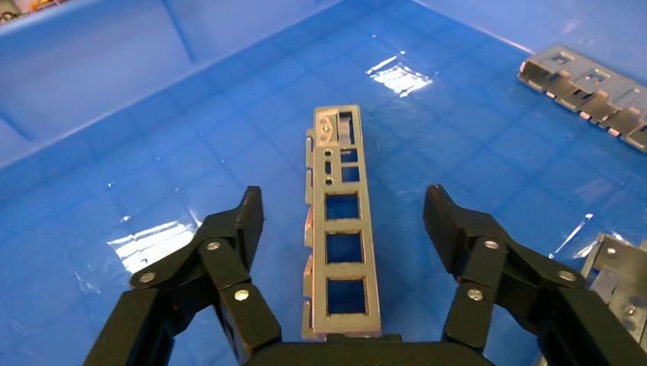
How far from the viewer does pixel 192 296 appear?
10.8cm

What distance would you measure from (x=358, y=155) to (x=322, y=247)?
0.055 metres

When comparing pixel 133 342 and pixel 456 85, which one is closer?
pixel 133 342

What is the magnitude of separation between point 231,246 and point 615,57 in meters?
0.246

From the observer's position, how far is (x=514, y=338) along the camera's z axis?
140 mm

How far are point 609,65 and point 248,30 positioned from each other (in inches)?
9.90

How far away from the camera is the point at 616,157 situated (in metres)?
0.182

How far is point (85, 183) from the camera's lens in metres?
0.209

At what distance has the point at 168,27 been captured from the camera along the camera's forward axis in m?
0.229

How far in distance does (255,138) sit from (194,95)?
0.227 feet

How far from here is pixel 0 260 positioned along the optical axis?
7.23 inches

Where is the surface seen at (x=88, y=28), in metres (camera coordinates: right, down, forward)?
(-0.145, -0.098, 0.203)

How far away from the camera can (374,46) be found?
0.261 metres

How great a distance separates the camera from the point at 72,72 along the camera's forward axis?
212mm

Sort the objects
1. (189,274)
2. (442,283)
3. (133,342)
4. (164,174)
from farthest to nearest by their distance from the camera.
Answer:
(164,174)
(442,283)
(189,274)
(133,342)

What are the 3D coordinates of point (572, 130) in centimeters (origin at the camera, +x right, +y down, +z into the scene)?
(14.8, -3.4, 19.6)

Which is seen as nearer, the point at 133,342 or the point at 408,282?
the point at 133,342

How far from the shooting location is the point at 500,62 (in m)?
0.236

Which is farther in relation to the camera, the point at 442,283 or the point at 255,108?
the point at 255,108

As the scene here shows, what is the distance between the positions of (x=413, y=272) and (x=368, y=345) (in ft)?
0.317

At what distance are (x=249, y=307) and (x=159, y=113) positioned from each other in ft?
0.661

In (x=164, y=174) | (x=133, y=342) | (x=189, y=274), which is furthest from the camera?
(x=164, y=174)

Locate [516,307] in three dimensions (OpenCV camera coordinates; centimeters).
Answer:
(6.4, 4.0, 11.0)
